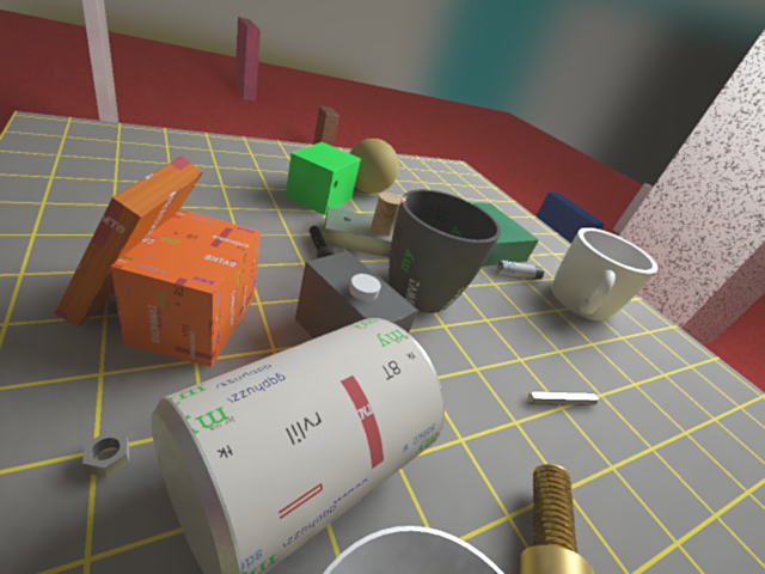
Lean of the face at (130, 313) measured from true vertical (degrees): 0
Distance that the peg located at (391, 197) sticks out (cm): 3.5
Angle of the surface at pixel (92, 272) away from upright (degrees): 0
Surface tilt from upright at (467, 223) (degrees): 3
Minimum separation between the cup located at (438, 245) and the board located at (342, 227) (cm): 1.3
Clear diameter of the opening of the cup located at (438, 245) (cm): 7.5
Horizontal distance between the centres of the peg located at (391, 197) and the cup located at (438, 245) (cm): 7.5
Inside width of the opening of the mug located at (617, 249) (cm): 6.8
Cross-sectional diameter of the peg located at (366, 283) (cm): 1.8
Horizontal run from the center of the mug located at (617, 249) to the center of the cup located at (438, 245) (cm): 19.0
